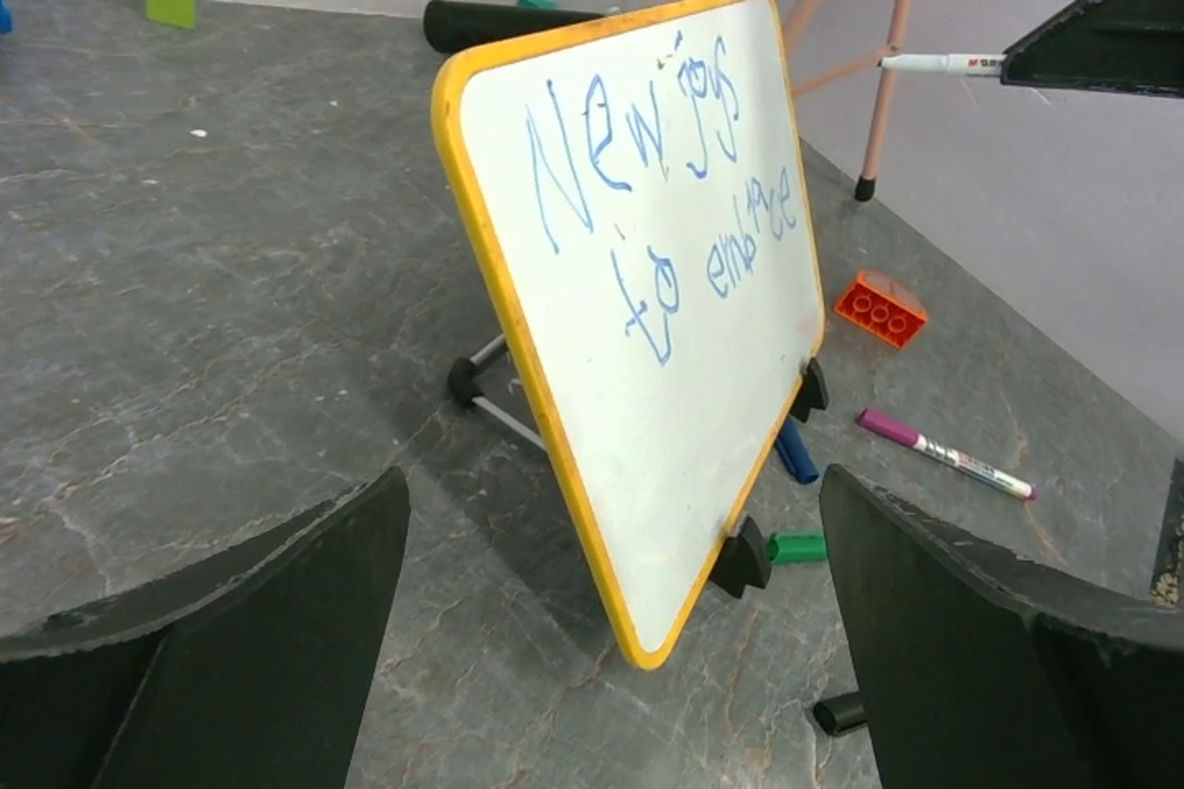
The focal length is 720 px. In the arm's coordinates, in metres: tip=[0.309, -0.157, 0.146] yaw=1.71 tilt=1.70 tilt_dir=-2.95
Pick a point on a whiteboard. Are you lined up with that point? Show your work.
Whiteboard: at (615, 130)
Spot straight below the gripper: (468, 735)
Error right in the image ≈ -0.008 m (measured parallel to the ground, though from here the point appears right of the landing spot)
Error up in the image ≈ 0.138 m
Image right, in the arm's axes = (cos(yaw), sin(yaw)) = (cos(1.71), sin(1.71)) = (-0.139, 0.990)
Image up, in the arm's axes = (-sin(yaw), cos(yaw)) = (-0.990, -0.139)
Move = error right × image right + error up × image up = -0.008 × (-0.139, 0.990) + 0.138 × (-0.990, -0.139) = (-0.136, -0.027) m
Goal = tip + move = (0.309, -0.157) + (-0.136, -0.027) = (0.173, -0.184) m
Length of the move = √((-0.136)² + (-0.027)²) = 0.139 m
Lined up (within 0.02 m)? 0.139 ≥ 0.02, so no
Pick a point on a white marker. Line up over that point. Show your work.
White marker: at (925, 64)
Spot straight below the gripper: (468, 735)
Error right in the image ≈ 0.131 m
Error up in the image ≈ 0.251 m
Image right, in the arm's axes = (cos(yaw), sin(yaw)) = (cos(1.71), sin(1.71)) = (-0.139, 0.990)
Image up, in the arm's axes = (-sin(yaw), cos(yaw)) = (-0.990, -0.139)
Move = error right × image right + error up × image up = 0.131 × (-0.139, 0.990) + 0.251 × (-0.990, -0.139) = (-0.267, 0.095) m
Goal = tip + move = (0.309, -0.157) + (-0.267, 0.095) = (0.042, -0.062) m
Length of the move = √((-0.267)² + 0.095²) = 0.283 m
Lined up before the move (within 0.02 m)? 0.283 ≥ 0.02, so no
